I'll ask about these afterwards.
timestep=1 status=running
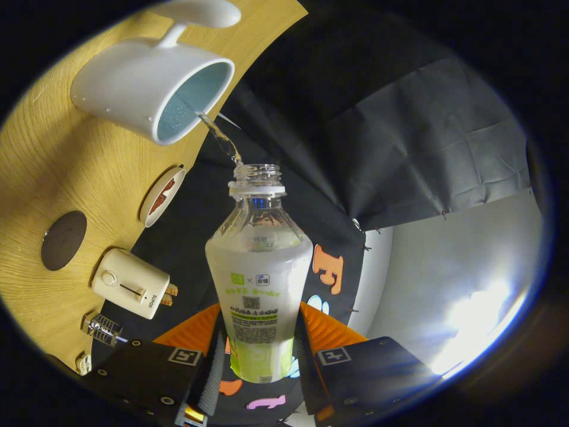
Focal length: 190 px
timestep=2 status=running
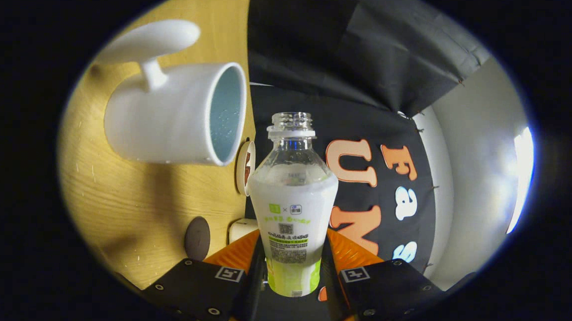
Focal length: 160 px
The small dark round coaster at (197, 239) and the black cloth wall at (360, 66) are 46.4 inches apart.
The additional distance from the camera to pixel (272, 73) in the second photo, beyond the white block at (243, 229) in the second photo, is 24.4 inches.
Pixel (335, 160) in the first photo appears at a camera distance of 43.4 inches.
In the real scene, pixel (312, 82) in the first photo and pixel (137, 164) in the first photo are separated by 34.8 inches, point to point.
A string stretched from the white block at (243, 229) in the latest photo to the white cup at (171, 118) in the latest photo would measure 11.8 inches.
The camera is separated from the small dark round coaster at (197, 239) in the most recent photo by 6.1 inches.
